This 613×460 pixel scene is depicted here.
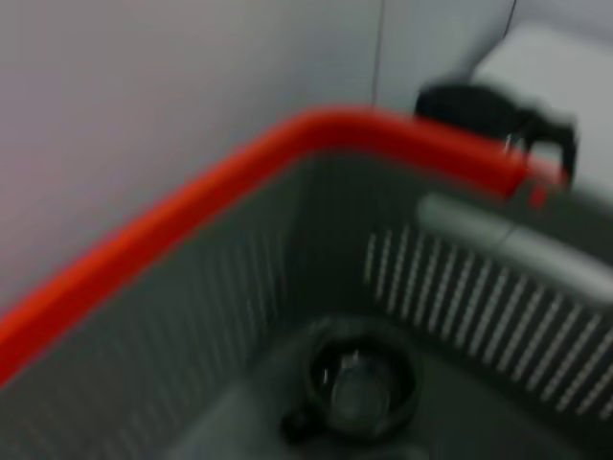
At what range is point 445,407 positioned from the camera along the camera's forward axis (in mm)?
388

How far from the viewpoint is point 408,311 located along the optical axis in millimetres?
404

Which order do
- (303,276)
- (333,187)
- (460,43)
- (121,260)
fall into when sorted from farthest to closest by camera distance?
(460,43) > (303,276) > (333,187) > (121,260)

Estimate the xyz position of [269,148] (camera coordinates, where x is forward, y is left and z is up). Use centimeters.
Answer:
(30.4, 1.6, 4.5)

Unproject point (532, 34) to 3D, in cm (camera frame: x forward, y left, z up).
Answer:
(69.3, -27.2, 23.4)

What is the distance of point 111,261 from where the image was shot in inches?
9.93

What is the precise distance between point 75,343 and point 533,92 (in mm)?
538

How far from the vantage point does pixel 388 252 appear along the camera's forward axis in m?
0.373

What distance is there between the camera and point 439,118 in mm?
423

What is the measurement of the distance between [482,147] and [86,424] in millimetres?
241

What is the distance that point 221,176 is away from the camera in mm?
285

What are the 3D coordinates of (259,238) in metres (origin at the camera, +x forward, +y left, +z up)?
(0.337, 0.024, -0.002)

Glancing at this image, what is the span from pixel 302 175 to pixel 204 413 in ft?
0.574

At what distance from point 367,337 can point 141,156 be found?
7.53 inches

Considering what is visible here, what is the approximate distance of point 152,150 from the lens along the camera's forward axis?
0.308 meters

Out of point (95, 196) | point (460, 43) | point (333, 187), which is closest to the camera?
point (95, 196)

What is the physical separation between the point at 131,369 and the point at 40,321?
3.00 inches

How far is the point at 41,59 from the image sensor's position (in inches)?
9.25

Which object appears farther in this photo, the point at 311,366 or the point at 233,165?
the point at 311,366

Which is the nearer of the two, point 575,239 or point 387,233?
point 575,239

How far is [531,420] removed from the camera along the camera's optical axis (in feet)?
1.247

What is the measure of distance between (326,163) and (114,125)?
0.117m

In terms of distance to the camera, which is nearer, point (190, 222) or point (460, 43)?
point (190, 222)
